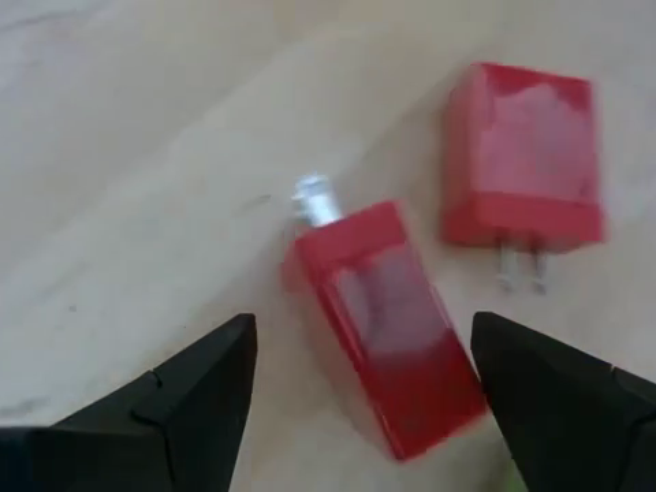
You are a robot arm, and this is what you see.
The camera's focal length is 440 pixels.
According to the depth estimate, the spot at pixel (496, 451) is 14.3 cm from the camera.
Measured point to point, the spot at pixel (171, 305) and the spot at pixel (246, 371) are 4.9 cm apart.
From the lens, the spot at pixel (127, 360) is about 12.8 cm away.
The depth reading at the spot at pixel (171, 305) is 13.4 cm.
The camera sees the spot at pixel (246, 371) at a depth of 9.6 cm.
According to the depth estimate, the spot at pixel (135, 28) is 14.9 cm from the camera.
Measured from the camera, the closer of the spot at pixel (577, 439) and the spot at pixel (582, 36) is the spot at pixel (577, 439).
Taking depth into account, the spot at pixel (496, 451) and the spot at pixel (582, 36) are 16.8 cm apart.
